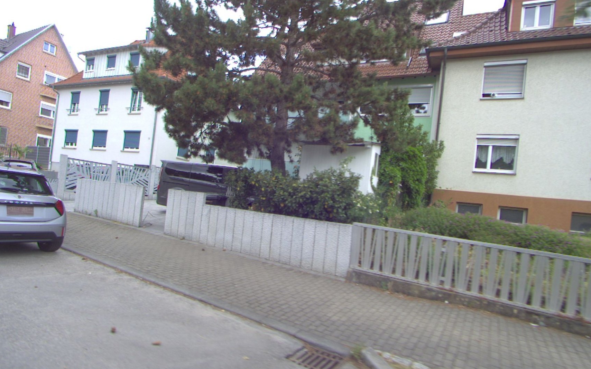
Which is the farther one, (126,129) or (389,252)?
(126,129)

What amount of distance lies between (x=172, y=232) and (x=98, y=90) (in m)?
21.1

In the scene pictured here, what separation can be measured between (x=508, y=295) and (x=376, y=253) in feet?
8.08

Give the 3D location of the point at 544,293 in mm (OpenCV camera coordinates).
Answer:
(3799, 1609, 5255)

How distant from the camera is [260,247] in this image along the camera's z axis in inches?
294

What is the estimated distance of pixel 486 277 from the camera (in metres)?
5.45

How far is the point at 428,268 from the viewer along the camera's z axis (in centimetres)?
600

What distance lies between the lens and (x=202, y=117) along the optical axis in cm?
810

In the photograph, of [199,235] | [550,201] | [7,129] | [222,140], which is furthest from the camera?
[7,129]

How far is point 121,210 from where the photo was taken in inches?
389

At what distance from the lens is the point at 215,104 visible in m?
7.37

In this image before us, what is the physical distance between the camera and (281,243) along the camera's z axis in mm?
7222

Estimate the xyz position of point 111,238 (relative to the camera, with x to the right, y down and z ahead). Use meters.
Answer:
(-4.23, 1.21, 7.71)

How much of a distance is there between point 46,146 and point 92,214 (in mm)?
29185

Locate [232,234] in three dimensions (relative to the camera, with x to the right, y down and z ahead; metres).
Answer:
(-1.49, 1.12, 7.90)

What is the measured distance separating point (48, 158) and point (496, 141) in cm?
3083

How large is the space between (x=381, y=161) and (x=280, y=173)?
9.34 feet

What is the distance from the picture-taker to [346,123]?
27.5 feet

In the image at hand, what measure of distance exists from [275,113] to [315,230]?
2.78 m

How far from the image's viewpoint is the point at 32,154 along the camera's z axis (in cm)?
2809

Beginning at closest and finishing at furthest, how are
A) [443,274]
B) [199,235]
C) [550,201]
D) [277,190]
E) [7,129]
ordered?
[443,274] → [277,190] → [199,235] → [550,201] → [7,129]

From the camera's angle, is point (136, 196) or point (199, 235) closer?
point (199, 235)

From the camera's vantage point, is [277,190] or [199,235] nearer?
[277,190]
